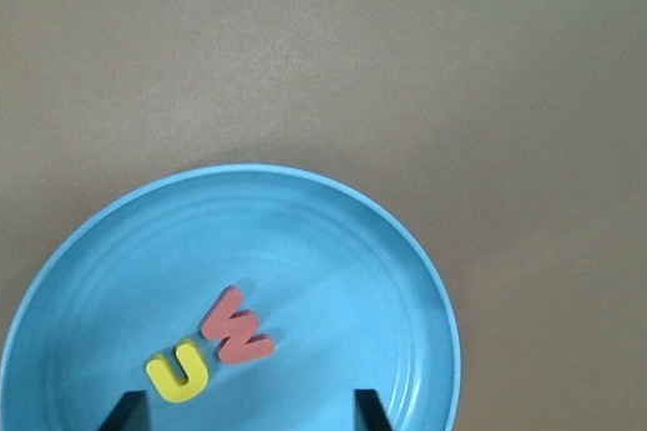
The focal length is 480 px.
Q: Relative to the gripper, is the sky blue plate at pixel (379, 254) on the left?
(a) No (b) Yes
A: (a)
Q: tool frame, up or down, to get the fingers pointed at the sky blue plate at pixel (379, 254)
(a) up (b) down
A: (a)
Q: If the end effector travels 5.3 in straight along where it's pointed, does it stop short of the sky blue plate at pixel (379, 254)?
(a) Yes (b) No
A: (b)
